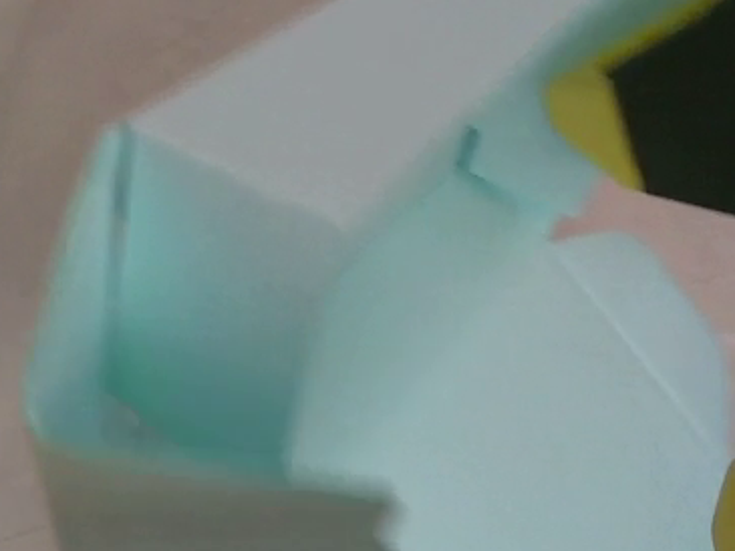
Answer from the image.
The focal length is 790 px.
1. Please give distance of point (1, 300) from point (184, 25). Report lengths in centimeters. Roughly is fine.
16
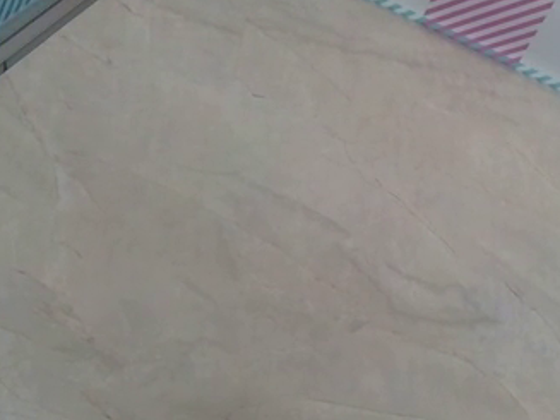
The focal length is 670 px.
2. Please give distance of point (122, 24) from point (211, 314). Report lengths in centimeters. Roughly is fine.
23
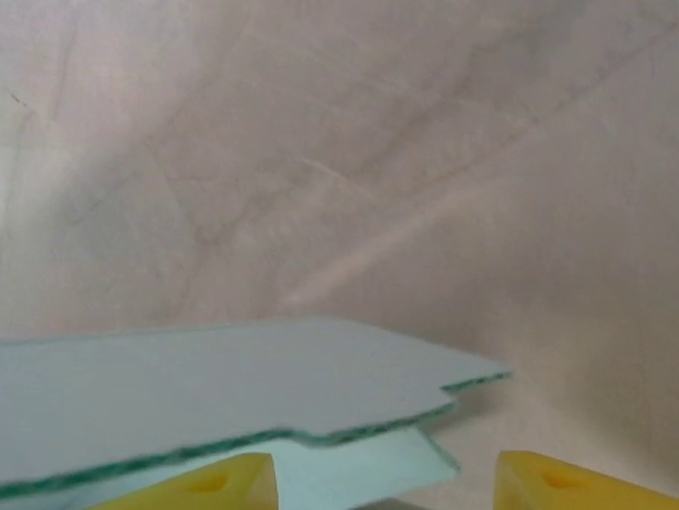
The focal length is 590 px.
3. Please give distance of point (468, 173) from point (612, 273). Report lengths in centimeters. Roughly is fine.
3
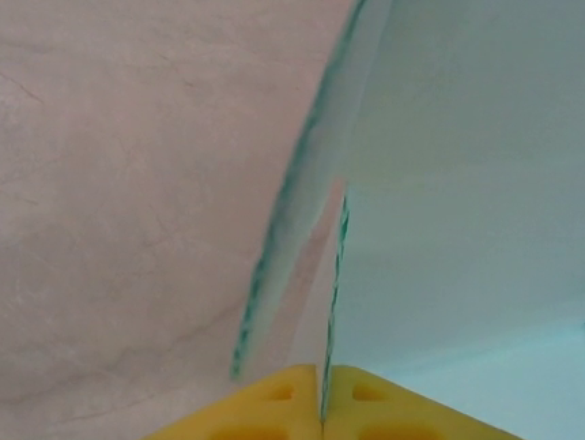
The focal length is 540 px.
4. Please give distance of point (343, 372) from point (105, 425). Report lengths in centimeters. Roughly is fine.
13
